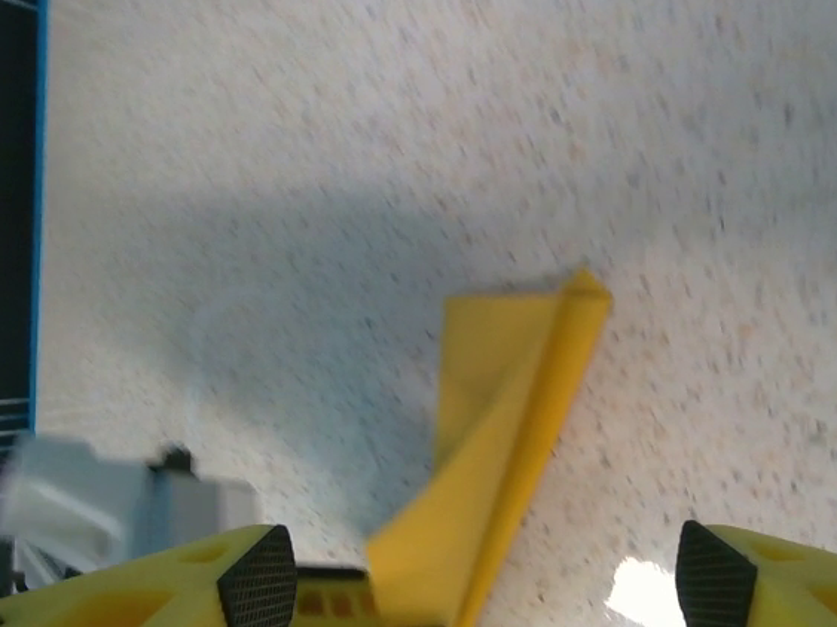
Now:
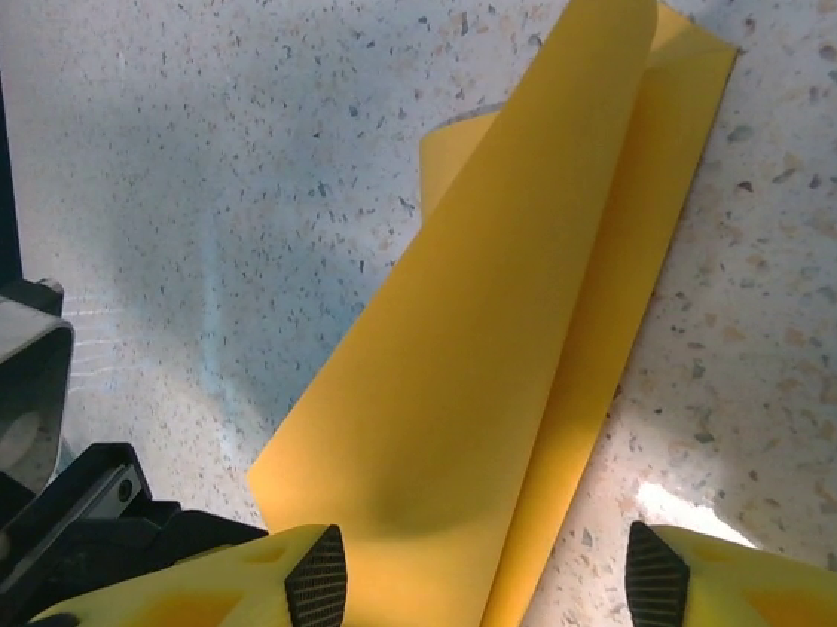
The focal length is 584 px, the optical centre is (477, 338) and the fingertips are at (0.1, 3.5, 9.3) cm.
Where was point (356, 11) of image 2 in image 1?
[397, 218]
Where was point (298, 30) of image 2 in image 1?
[352, 220]
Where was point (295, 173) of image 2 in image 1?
[346, 310]
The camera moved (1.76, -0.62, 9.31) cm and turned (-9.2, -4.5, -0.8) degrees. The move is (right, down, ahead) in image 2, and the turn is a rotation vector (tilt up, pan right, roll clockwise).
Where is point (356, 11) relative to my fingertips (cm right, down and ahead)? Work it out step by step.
In image 1: (397, 218)
Lens distortion: small
Corrected for the turn = (397, 218) rotated by (9.2, 4.5, 0.8) degrees = (443, 117)
Parallax in y = 117 - 11 = 106 px
Pixels from centre = 117 - 338 = -221 px
Depth = (focal length * move down - pixels from centre * move ahead) / parallax = (584 * (-0.62) - (-221) * 9.31) / 106 = (-362.08 - (-2057.51)) / 106 = 1695.43 / 106 = 16.0 cm
Right of the camera ~ -3.4 cm
Down from the camera ~ -9.1 cm
From the fingertips = (right, down, depth) - fingertips = (-3.4, -9.1, 16.0) - (0.1, 3.5, 9.3) = (-3.5, -12.6, 6.7) cm
Between the fingers? no
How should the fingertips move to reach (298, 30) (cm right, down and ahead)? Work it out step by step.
In image 1: (352, 220)
Lens distortion: small
Corrected for the turn = (352, 220) rotated by (9.2, 4.5, 0.8) degrees = (397, 119)
Parallax in x = 397 - 298 = 99 px
Pixels from centre = 397 - 477 = -80 px
Depth = (focal length * move right - pixels from centre * move ahead) / parallax = (584 * 1.76 - (-80) * 9.31) / 99 = (1027.84 - (-744.8)) / 99 = 1772.64 / 99 = 17.9 cm
Right of the camera = (x - centre x) * depth / focal length = (298 - 477) * 17.9 / 584 = -5.5 cm
Down from the camera = (y - centre y) * depth / focal length = (30 - 338) * 17.9 / 584 = -9.4 cm
From the fingertips = (right, down, depth) - fingertips = (-5.5, -9.4, 17.9) - (0.1, 3.5, 9.3) = (-5.6, -12.9, 8.6) cm
Between the fingers? no
